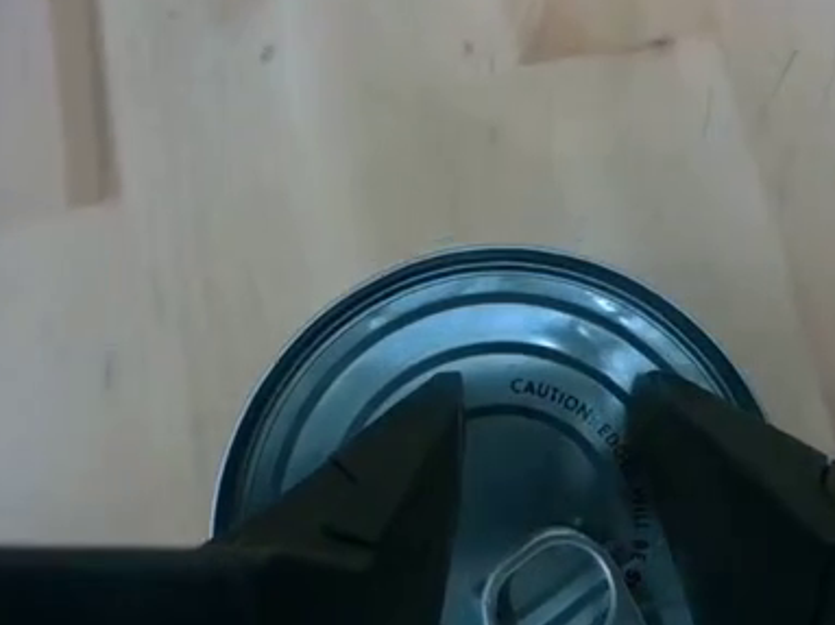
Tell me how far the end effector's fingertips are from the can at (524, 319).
about 14 millimeters
